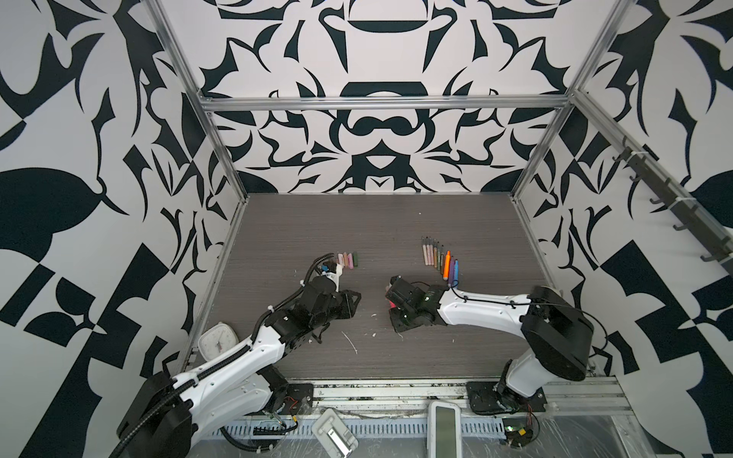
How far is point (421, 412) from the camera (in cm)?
73.3
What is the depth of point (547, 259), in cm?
108.9
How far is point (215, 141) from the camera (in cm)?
103.9
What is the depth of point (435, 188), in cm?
127.3
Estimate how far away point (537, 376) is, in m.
0.556
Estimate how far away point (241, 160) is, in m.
1.146
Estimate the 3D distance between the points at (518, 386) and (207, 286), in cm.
97.7
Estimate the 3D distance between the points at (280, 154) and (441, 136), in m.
0.621
